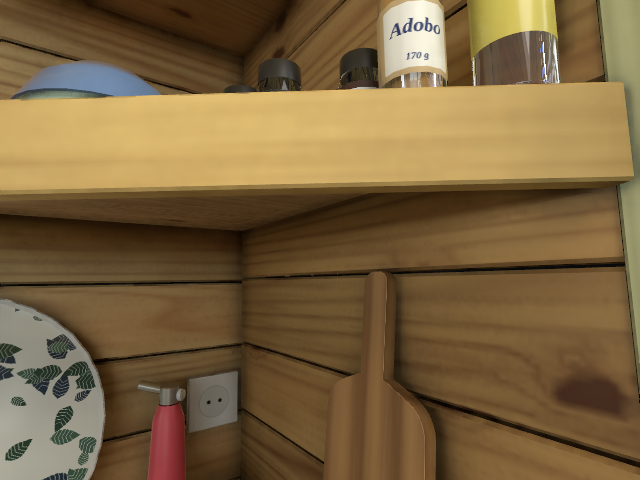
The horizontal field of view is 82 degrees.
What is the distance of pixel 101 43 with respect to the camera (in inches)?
22.62

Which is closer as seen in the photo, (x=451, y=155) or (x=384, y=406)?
(x=451, y=155)

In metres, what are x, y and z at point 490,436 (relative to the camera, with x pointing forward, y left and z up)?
(0.277, -0.129, -0.149)

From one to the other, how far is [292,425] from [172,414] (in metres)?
0.17

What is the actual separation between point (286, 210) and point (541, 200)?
0.31m

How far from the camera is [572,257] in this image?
239 mm

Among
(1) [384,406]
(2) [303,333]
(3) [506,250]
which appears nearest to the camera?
(3) [506,250]

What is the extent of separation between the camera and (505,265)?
0.28 m

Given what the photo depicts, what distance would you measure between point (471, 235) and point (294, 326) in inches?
11.62

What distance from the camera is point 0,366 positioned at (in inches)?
17.62

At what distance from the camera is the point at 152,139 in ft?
0.72

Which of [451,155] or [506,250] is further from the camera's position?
[506,250]

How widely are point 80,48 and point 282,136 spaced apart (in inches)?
21.07

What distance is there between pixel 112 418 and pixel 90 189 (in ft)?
1.51

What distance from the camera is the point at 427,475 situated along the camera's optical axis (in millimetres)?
288

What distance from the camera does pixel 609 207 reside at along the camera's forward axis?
0.22 meters

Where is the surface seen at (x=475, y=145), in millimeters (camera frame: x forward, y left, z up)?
(213, -90, 55)

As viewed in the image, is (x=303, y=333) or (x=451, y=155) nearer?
(x=451, y=155)

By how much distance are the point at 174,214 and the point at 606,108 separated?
47.2 centimetres

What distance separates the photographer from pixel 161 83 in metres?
0.62

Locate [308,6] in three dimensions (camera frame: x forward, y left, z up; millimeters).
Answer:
(528, 17, 337)

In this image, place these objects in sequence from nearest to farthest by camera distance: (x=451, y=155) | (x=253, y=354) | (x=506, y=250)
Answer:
(x=451, y=155), (x=506, y=250), (x=253, y=354)

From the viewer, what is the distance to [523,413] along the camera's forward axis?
258 millimetres
